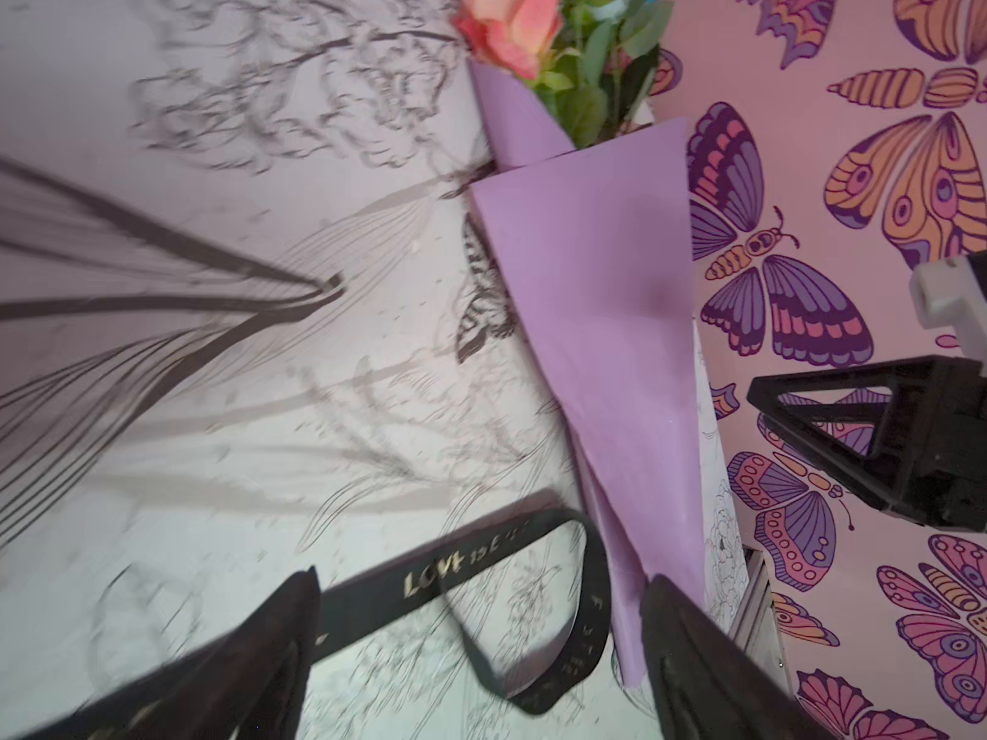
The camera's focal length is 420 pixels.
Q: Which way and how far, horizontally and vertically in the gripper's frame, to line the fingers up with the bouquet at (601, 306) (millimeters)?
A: 100 right / 22 down
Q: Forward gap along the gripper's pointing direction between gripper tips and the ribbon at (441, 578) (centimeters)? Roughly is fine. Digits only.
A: 9
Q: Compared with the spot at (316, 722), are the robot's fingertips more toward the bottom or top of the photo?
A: top
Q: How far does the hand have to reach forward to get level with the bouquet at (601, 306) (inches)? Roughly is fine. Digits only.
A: 10
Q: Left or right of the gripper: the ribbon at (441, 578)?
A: left
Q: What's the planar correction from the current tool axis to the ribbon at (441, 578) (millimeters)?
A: 18 left / 107 down
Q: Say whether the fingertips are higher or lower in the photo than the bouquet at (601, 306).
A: lower
